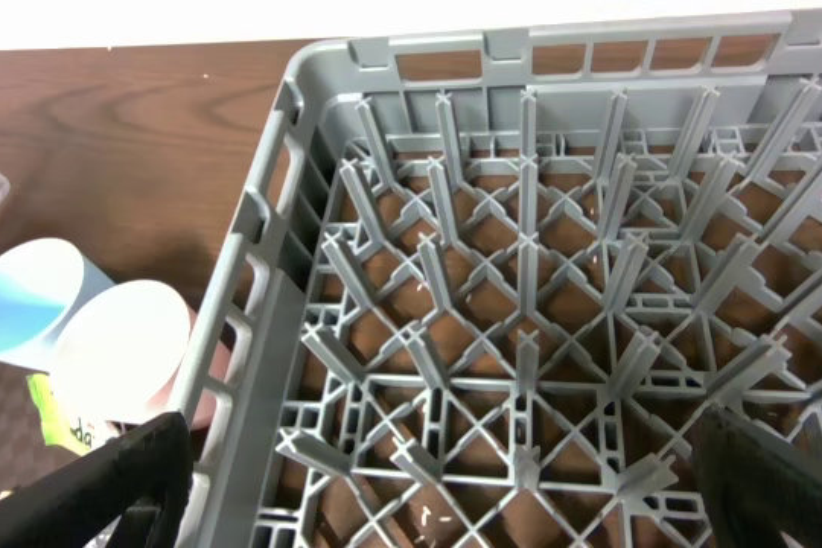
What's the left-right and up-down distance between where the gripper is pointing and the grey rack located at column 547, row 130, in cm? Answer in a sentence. You point straight at the grey rack after moving 7.8 centimetres to the right and 1.2 centimetres up.
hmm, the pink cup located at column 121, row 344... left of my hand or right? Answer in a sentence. To reach the pink cup located at column 121, row 344, the hand has to go left.
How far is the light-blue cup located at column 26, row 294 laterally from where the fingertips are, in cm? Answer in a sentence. Laterally, the light-blue cup located at column 26, row 294 lies away from the gripper tips by 26.6 centimetres to the left.
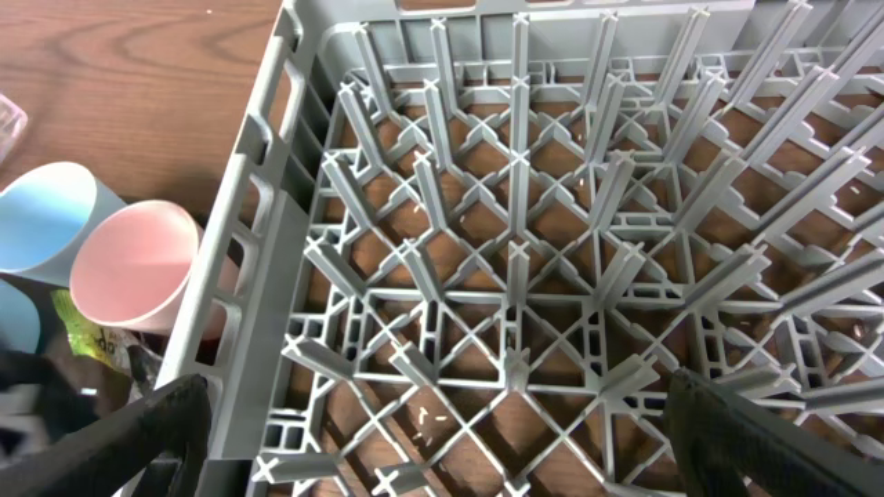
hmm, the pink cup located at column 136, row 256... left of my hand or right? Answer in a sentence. To reach the pink cup located at column 136, row 256, the hand has to go left.
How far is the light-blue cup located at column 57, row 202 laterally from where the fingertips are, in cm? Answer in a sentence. Laterally, the light-blue cup located at column 57, row 202 lies away from the gripper tips by 25.9 centimetres to the left.
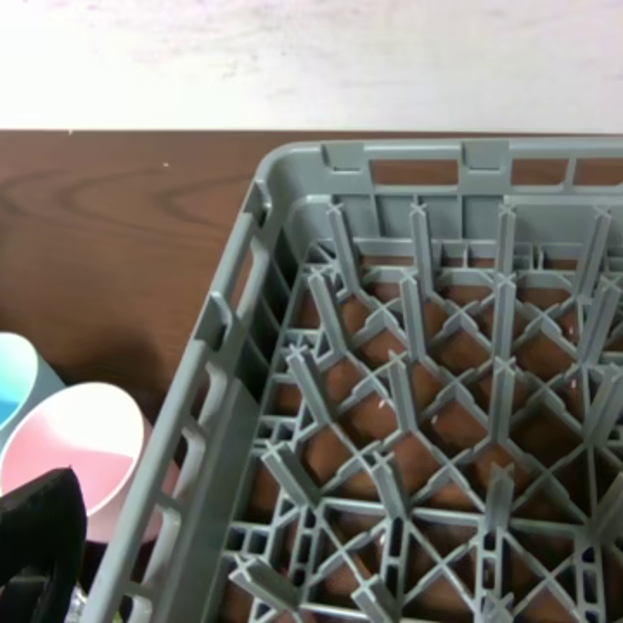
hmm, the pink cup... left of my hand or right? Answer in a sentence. To reach the pink cup, the hand has to go left.
